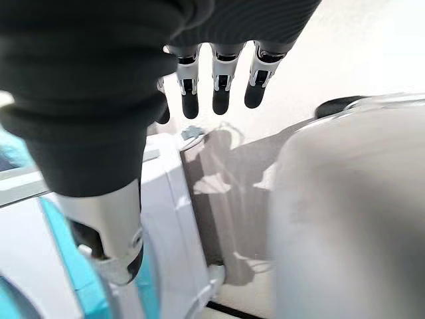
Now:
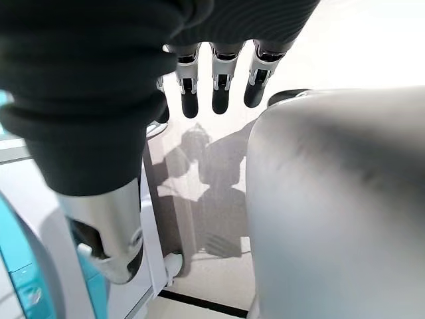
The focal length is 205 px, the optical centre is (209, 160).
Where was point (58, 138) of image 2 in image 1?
on the gripper
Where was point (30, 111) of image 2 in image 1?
on the gripper
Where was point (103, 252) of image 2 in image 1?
on the gripper
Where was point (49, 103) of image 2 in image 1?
on the gripper
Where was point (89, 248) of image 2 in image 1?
on the gripper
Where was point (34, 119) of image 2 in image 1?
on the gripper
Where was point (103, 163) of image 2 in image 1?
on the gripper
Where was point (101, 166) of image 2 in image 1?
on the gripper
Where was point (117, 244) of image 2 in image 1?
on the gripper
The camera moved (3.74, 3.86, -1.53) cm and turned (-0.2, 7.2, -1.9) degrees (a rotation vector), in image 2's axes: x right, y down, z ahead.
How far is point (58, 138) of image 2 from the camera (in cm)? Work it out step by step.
In image 1: it moves with the camera, so can't triangulate
Depth ≈ 4.8 cm
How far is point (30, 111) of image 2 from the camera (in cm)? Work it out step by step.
In image 1: it moves with the camera, so can't triangulate
Depth ≈ 4.7 cm
